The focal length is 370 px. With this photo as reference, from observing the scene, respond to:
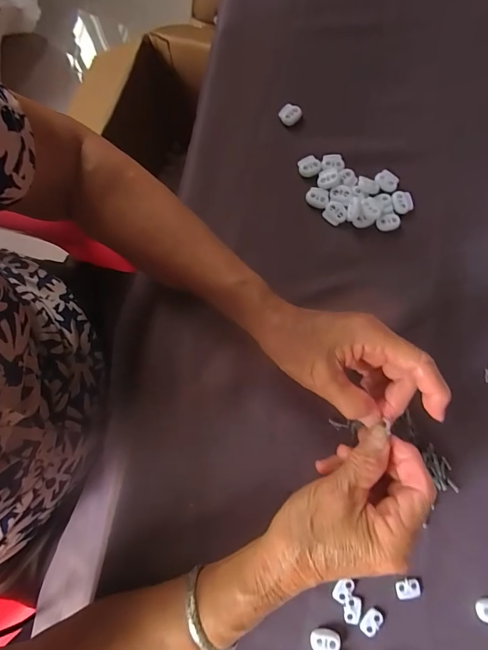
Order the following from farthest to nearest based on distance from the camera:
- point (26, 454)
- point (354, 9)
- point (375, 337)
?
1. point (354, 9)
2. point (26, 454)
3. point (375, 337)

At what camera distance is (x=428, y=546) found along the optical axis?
305 millimetres

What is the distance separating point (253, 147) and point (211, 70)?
101 millimetres

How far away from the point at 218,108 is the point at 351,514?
1.300 ft

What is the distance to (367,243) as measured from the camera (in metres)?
0.351

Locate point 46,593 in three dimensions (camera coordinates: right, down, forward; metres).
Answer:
(-0.186, 0.252, 0.348)

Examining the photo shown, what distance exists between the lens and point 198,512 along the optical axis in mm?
306

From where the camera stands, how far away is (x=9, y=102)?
0.242m

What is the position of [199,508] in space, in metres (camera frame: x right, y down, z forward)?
(-0.037, 0.153, 0.307)

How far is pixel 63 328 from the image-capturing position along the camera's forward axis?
14.81 inches

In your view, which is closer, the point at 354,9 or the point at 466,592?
the point at 466,592

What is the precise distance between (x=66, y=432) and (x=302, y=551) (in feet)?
0.805

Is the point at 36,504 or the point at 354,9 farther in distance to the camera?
the point at 354,9

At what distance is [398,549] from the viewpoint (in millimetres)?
224

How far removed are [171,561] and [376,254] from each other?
0.321 m

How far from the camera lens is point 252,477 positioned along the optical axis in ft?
1.022

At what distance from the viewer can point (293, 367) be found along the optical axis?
0.874ft

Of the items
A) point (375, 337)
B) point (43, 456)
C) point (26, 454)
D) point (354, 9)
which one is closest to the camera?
point (375, 337)

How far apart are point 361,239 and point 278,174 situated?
0.355ft

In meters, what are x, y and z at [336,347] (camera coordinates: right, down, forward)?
(0.064, 0.015, 0.254)

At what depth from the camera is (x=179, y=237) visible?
11.62 inches

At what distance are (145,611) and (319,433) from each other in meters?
0.179

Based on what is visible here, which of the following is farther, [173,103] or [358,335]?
[173,103]
